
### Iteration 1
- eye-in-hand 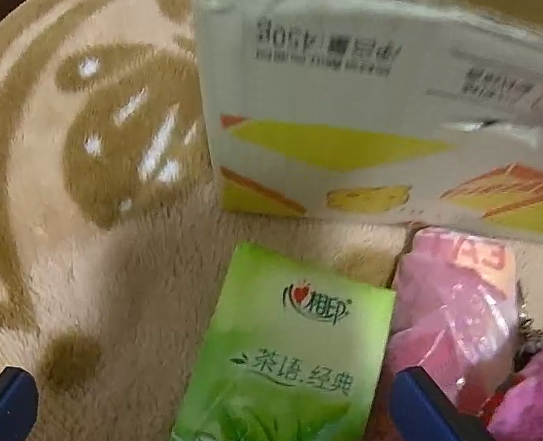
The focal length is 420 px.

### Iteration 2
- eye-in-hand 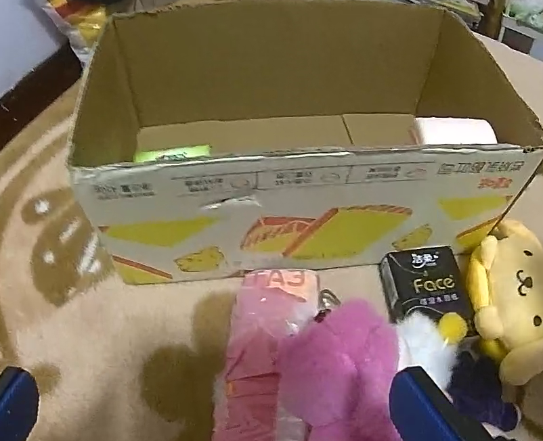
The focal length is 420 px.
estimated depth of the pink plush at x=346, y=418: 16 centimeters.
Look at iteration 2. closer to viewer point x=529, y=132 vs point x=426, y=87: Point x=529, y=132.
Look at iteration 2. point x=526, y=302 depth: 21 centimeters.
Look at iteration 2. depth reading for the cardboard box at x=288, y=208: 20 centimeters.
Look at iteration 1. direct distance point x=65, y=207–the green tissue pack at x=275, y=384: 12 centimeters.
